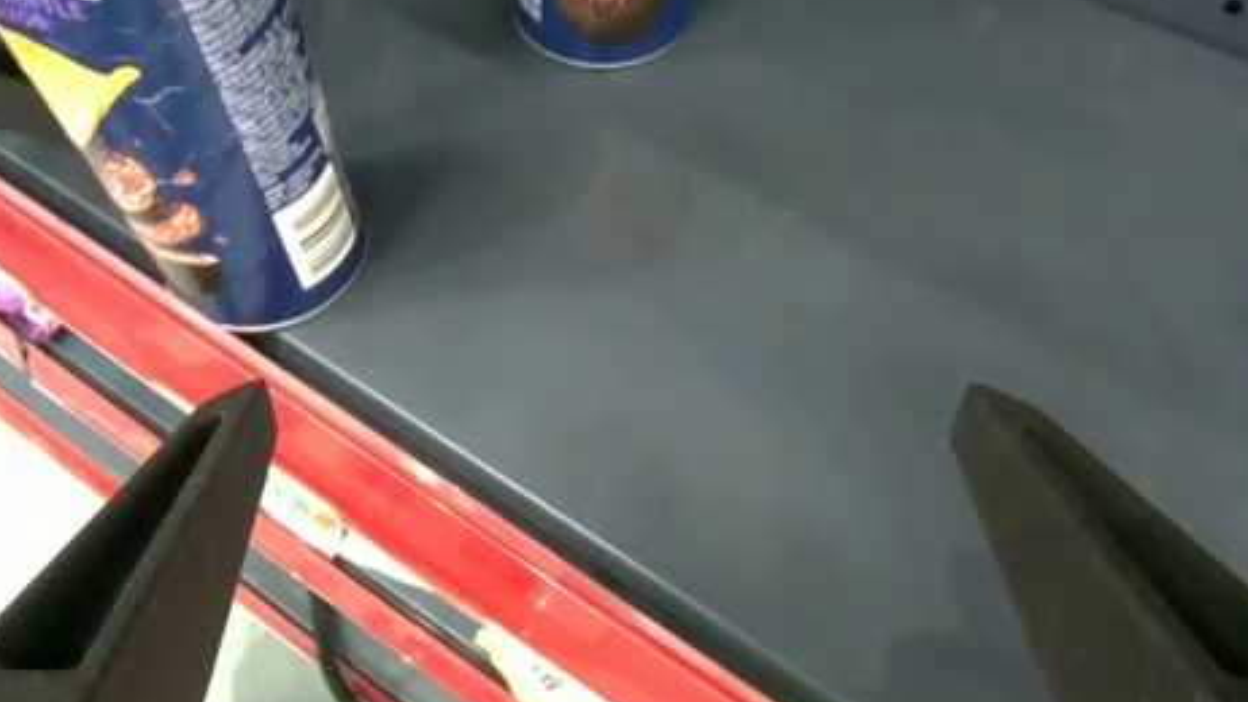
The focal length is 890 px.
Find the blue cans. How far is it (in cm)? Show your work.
Location: (222, 120)
Endpoints: (91, 164), (298, 18)
Apparent size = sqrt((298 - 91)^2 + (164 - 18)^2) = 253 px
True size: about 6.0 cm
Depth = focal length * true size / apparent size = 890 * 6.0 / 253 = 21.1 cm
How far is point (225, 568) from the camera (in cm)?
10.3
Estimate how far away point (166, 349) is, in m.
0.289
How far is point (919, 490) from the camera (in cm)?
24.0
